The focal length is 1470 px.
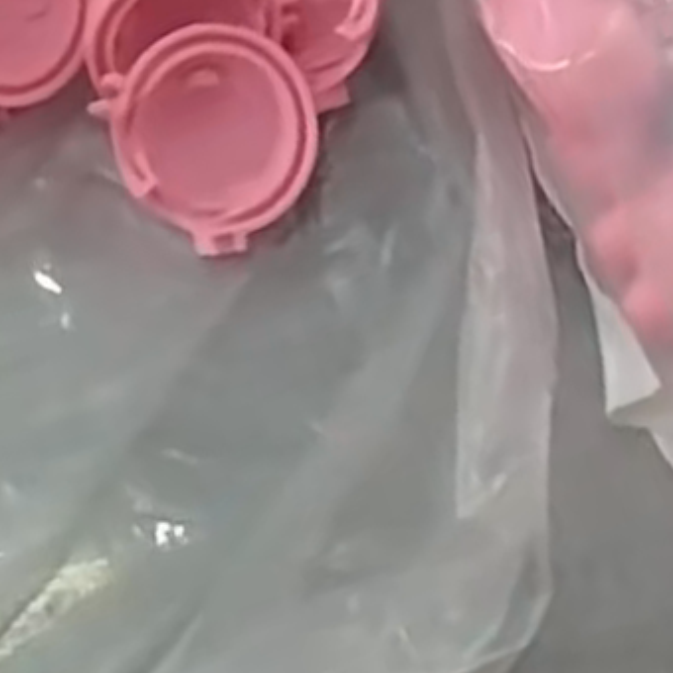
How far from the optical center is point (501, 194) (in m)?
0.201

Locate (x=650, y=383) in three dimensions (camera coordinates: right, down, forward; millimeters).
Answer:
(45, 7, 216)

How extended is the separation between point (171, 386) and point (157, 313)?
12mm

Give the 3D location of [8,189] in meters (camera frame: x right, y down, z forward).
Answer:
(-0.049, -0.022, 0.214)

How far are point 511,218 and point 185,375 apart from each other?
0.051 m

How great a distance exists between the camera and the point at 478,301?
19.3 cm

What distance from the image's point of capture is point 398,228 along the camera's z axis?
0.732 ft

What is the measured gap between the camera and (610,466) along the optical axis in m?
0.214

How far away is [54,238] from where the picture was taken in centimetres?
21.5

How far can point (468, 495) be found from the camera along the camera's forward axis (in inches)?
7.20

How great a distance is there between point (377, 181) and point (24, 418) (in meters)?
0.065

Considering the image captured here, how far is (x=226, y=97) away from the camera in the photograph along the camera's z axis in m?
0.214

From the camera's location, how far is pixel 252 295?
21.5cm

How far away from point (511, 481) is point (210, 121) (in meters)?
0.068

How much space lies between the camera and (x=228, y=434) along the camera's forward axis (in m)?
0.207

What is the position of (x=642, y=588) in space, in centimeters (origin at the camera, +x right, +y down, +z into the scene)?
(4.2, 3.5, 21.0)

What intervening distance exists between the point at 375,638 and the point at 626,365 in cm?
5.6
